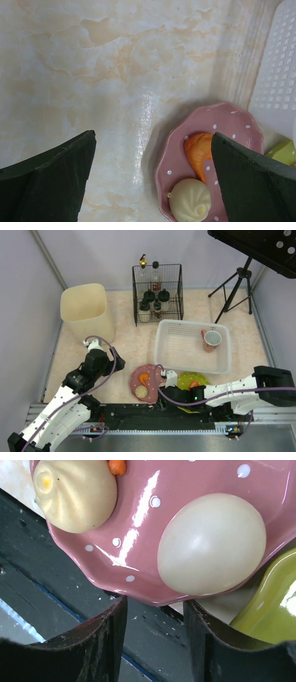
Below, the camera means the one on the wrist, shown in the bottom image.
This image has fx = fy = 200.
The real-world width of the egg near (211, 543) is close to 0.052 metres.
